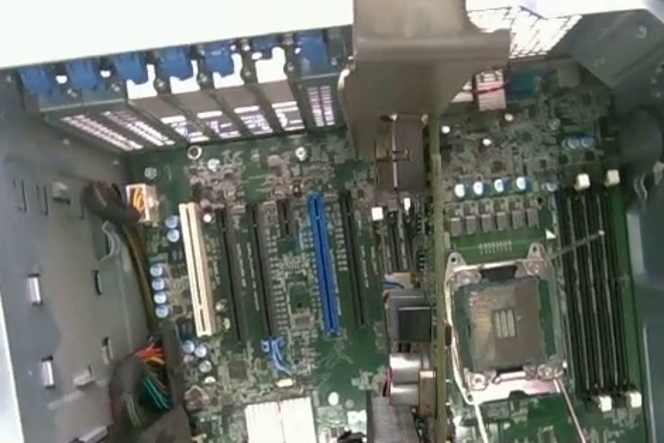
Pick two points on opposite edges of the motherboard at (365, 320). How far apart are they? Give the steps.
True span: about 30.2 cm
Edges: (181, 347), (628, 282)
Span in pixels = sqrt((628 - 181)^2 + (347 - 282)^2) = 452 px
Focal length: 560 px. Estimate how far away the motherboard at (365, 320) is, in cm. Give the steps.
Depth = focal length * true span / span in pixels = 560 * 30.2 / 452 = 37.4 cm
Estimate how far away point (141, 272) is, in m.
0.362
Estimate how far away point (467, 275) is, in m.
0.369
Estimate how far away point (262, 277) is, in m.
0.368
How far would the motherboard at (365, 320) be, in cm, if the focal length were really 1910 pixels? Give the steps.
Depth = focal length * true span / span in pixels = 1910 * 30.2 / 452 = 127.6 cm
